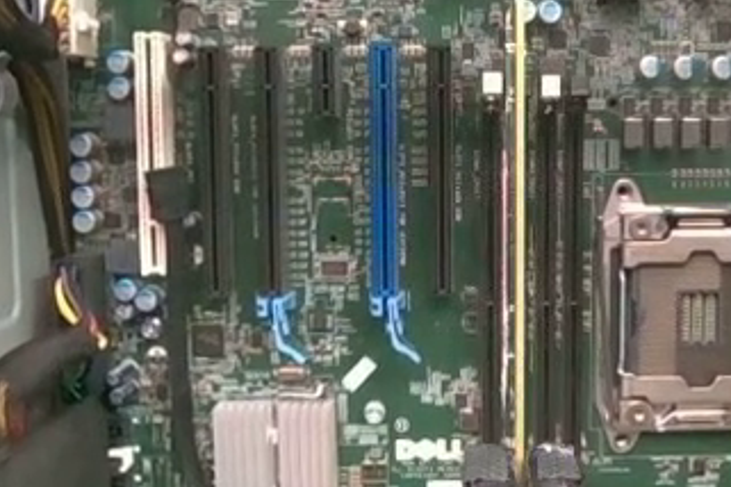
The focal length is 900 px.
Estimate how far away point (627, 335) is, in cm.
33.3
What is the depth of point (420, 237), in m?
0.332
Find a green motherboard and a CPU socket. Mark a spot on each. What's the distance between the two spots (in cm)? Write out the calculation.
Green motherboard: at (704, 71), depth: about 32.7 cm
CPU socket: at (700, 312), depth: about 33.3 cm
Difference in the image plane: about 8.9 cm
Depth difference = 33.3 - 32.7 = 0.6 cm
Total distance = sqrt(difference in the image plane^2 + depth difference^2) = sqrt(8.9^2 + 0.6^2) = 8.9 cm
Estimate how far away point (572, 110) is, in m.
0.324
